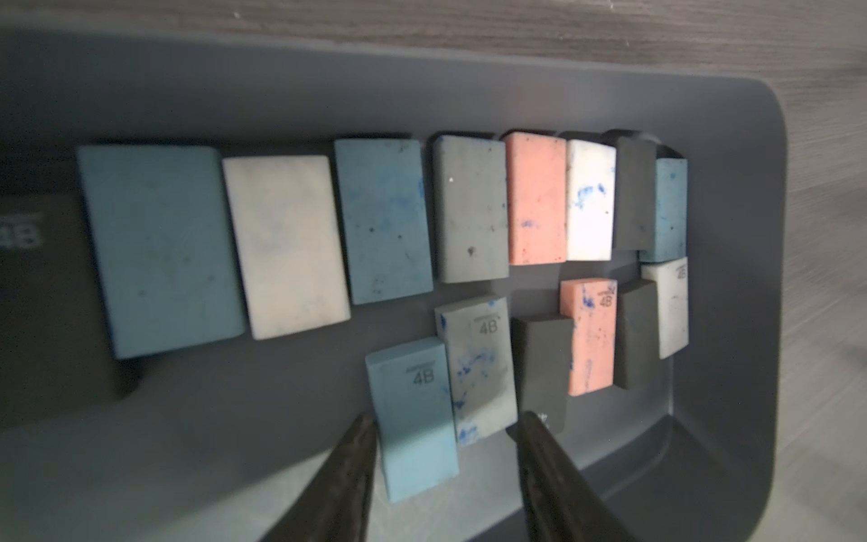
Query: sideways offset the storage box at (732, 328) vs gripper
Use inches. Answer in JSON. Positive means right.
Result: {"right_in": 5.5}
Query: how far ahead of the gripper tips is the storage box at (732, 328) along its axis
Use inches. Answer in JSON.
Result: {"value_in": 2.1}
